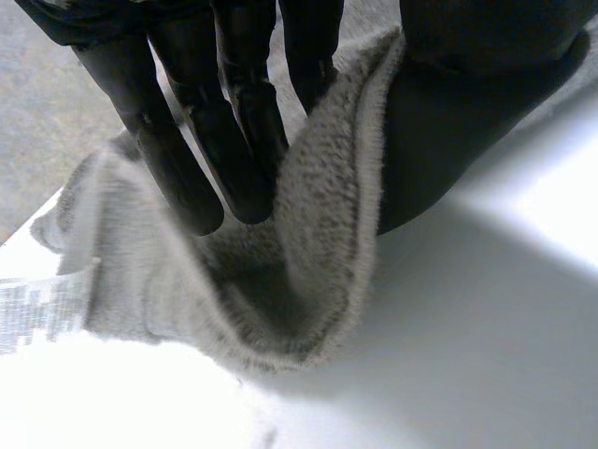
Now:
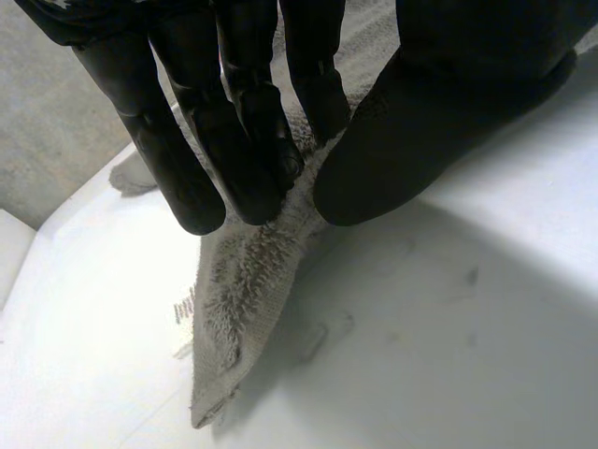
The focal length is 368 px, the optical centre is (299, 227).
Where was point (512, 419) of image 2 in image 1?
out of view
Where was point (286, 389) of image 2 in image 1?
out of view
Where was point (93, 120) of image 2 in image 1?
[23, 162]
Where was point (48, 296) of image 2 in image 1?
out of view
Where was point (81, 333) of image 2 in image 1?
out of view
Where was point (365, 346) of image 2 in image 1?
out of view
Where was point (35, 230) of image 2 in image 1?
out of view
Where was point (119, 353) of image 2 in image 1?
out of view
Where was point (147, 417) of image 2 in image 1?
out of view
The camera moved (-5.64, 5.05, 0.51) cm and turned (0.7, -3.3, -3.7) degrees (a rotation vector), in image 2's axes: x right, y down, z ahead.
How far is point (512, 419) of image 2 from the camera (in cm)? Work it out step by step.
Same point in image 1: out of view, so can't triangulate
Estimated depth ≈ 7.9 cm
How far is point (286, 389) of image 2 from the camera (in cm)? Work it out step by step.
Same point in image 1: out of view, so can't triangulate
Estimated depth ≈ 11.7 cm
